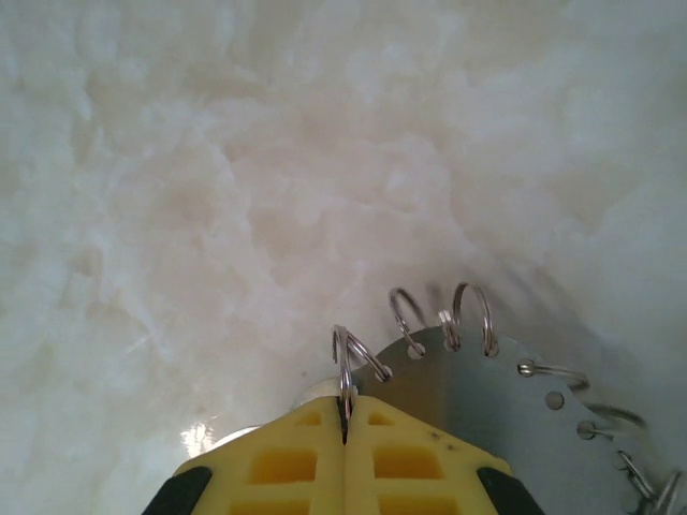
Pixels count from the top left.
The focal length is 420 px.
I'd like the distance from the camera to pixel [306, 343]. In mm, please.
146 mm.
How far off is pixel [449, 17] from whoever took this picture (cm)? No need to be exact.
16 cm.
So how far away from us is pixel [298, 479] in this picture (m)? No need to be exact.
0.07 m.
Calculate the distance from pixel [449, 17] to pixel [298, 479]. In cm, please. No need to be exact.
17 cm.
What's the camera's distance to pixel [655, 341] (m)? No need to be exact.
0.12 m.
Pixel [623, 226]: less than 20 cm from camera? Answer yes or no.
Yes.
